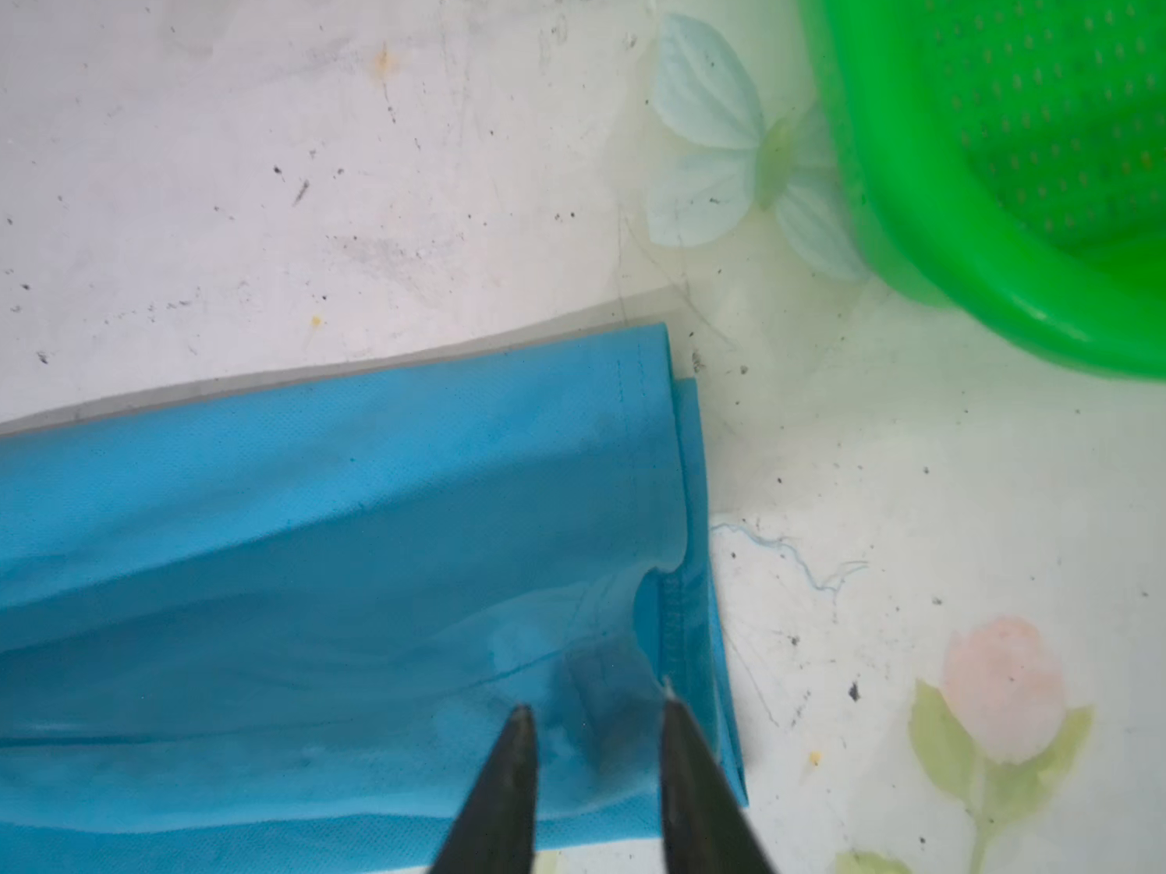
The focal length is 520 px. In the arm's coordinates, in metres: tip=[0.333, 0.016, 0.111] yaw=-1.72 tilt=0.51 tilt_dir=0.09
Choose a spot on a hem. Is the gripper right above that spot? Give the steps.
Hem: pixel (673, 611)
Going straight down, the gripper lands at: (629, 582)
Error right in the picture ≈ 0.016 m
Error up in the picture ≈ -0.008 m
Picture right, in the arm's axes = (cos(yaw), sin(yaw)) = (cos(-1.72), sin(-1.72)) = (-0.149, -0.989)
Picture up, in the arm's axes = (-sin(yaw), cos(yaw)) = (0.989, -0.149)
Move = error right * picture right + error up * picture up = 0.016 * (-0.149, -0.989) + (-0.008) * (0.989, -0.149) = (-0.010, -0.015) m
Goal = tip + move = (0.333, 0.016) + (-0.010, -0.015) = (0.323, 0.001) m
Length of the move = sqrt((-0.010)^2 + (-0.015)^2) = 0.018 m
Lined up (within 0.02 m)? 0.018 < 0.02, so yes
